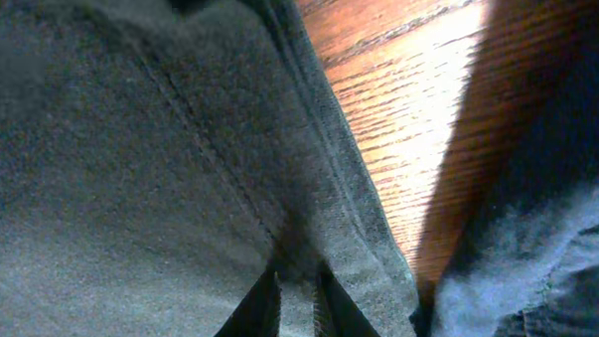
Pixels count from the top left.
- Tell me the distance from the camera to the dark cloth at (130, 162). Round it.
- ~7 cm.
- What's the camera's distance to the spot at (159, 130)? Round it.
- ~7 cm.
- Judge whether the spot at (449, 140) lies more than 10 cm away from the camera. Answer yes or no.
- No.
